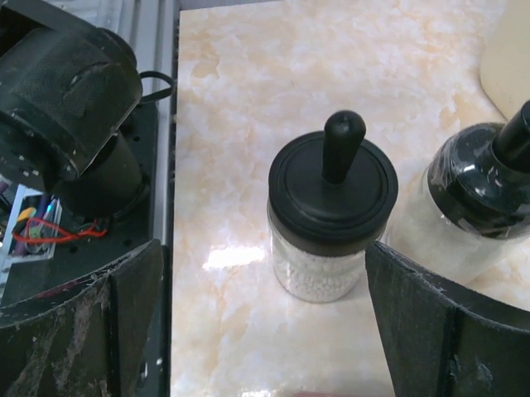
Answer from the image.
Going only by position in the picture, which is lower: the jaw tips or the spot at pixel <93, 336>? the spot at pixel <93, 336>
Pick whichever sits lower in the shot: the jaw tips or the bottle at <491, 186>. the jaw tips
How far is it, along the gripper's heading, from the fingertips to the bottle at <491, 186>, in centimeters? 2.8 centimeters
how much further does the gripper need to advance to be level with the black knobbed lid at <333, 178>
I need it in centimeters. 3.2 centimeters
